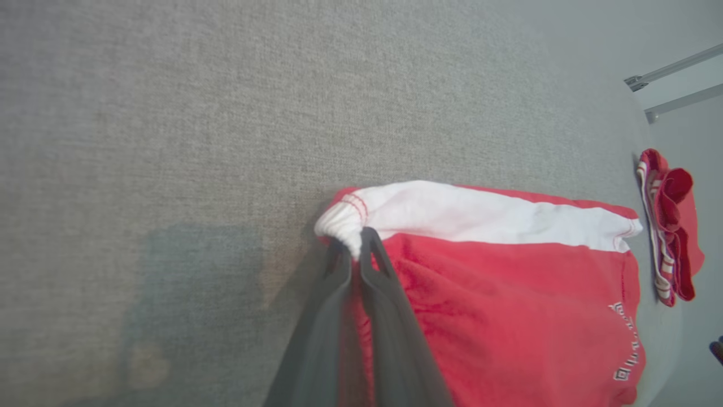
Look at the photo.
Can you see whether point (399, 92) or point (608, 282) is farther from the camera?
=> Point (608, 282).
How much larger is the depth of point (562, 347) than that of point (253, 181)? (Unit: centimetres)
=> 3 centimeters.
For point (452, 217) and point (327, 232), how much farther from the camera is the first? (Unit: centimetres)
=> 5 centimeters.
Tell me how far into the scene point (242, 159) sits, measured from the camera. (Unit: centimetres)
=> 11 centimeters.
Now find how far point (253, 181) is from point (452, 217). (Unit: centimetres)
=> 10 centimeters.
